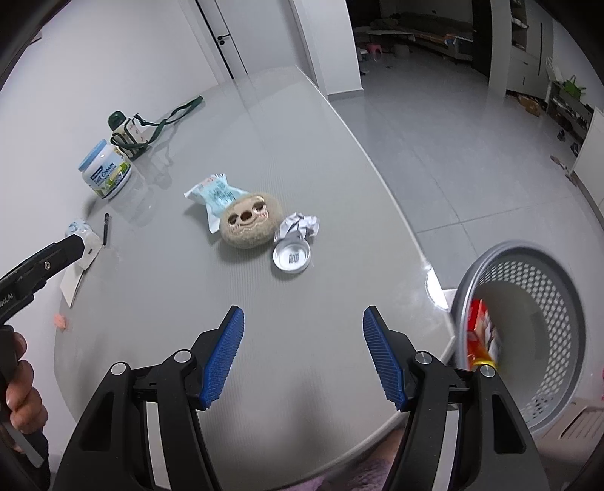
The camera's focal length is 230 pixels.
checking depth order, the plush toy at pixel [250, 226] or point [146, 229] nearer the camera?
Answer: plush toy at pixel [250, 226]
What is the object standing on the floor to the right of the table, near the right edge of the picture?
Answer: It is a grey waste bin with perforated sides.
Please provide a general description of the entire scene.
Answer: The photo looks down on a pale, glossy table in a room with white walls and a light grey tiled floor. Several small items rest on the table, and a grey perforated bin stands on the floor beside it. Black gripper fingers with blue pads extend into view from the bottom edge.
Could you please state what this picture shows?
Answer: The picture shows a gripper with blue-padded fingers positioned over a light-coloured table that holds a plush toy with a face, a crumpled piece of paper and other small items.
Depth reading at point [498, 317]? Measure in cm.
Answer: 31.1
